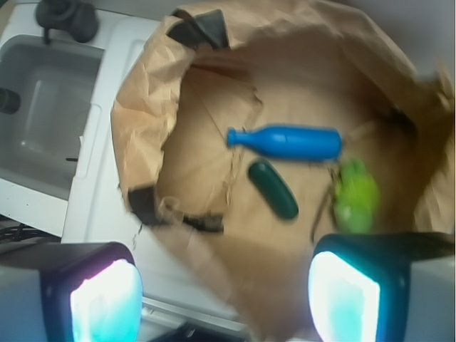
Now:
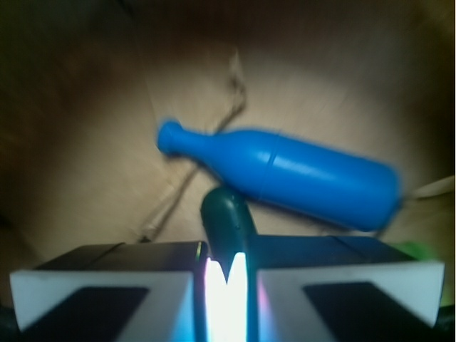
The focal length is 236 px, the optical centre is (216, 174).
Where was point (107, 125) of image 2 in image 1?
[190, 134]
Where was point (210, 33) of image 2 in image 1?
[234, 71]
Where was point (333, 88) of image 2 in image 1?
[303, 89]
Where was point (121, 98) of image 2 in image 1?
[193, 117]
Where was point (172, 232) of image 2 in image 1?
[240, 180]
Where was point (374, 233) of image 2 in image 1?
[333, 157]
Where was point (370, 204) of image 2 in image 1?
[328, 146]
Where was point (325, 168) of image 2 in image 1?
[307, 135]
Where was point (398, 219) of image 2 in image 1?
[343, 148]
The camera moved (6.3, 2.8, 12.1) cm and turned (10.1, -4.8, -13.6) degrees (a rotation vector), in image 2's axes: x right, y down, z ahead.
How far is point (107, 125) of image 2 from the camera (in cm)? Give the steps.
Match in image 1: (190, 134)
Lens distortion: small
With the camera's turn undone = (190, 134) rotated by (-10.1, 4.8, 13.6) degrees = (215, 173)
Parallax in x = 215 - 107 = 108 px
Pixels from centre = 215 - 216 = -1 px
Depth = (focal length * move right - pixels from centre * move ahead) / parallax = (236 * 6.3 - (-1) * 12.1) / 108 = (1486.8 - (-12.1)) / 108 = 1498.9 / 108 = 13.9 cm
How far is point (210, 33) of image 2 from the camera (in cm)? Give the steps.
Match in image 1: (234, 71)
Lens distortion: small
With the camera's turn undone = (234, 71) rotated by (-10.1, 4.8, 13.6) degrees = (270, 125)
Parallax in y = 125 - 33 = 92 px
Pixels from centre = 125 - 174 = -49 px
Depth = (focal length * move down - pixels from centre * move ahead) / parallax = (236 * 2.8 - (-49) * 12.1) / 92 = (660.8 - (-592.9)) / 92 = 1253.7 / 92 = 13.6 cm
